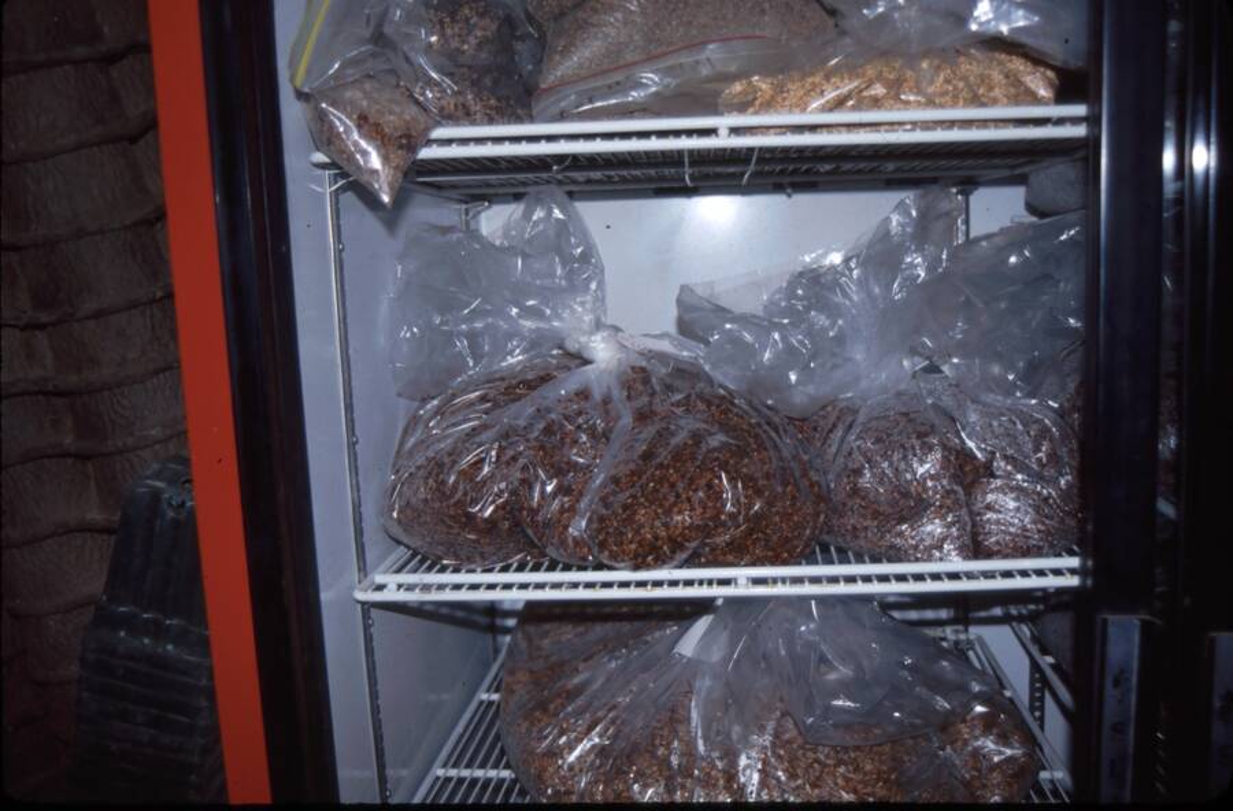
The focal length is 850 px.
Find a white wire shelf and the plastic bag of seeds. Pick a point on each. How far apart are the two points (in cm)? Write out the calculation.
White wire shelf: pixel (754, 148), depth ≈ 65.8 cm
Plastic bag of seeds: pixel (751, 710), depth ≈ 66.9 cm
Offset in the image plane ≈ 44.0 cm
Depth offset = 66.9 - 65.8 = 1.1 cm
Distance = √(offset in the image plane² + depth offset²) = √(44.0² + 1.1²) = 44.0 cm
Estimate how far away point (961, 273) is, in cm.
72.2
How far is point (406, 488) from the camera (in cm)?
65.8
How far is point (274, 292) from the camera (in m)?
0.56
